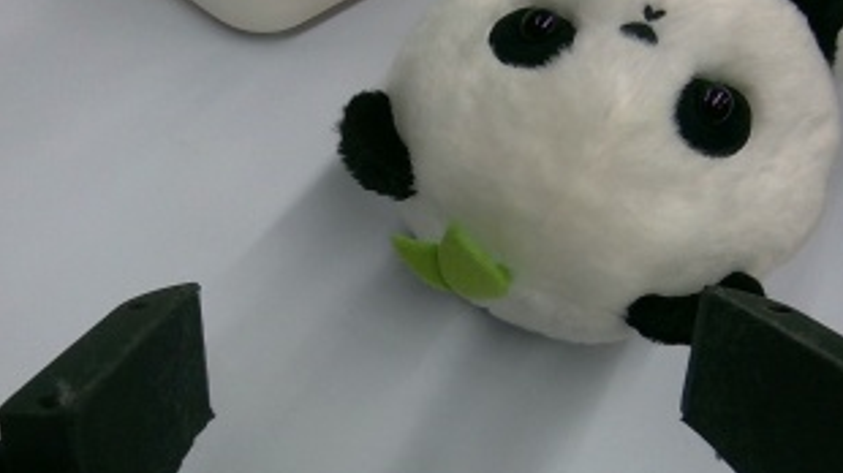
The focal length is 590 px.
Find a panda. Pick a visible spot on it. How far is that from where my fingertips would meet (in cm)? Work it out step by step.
Where the fingertips would meet: at (444, 314), depth ≈ 11.4 cm
Panda: at (618, 139), depth ≈ 14.3 cm
Forward = object depth - fingertip depth = 14.3 - 11.4 = 2.9 cm
Right of the fingertips ≈ 4.5 cm
Down from the fingertips ≈ -4.0 cm
Distance = √(forward² + right² + down²) = √(2.9² + 4.5² + (-4.0)²) = 6.7 cm
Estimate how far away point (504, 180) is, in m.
0.15
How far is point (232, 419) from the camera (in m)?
0.20
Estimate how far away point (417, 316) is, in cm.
22.1
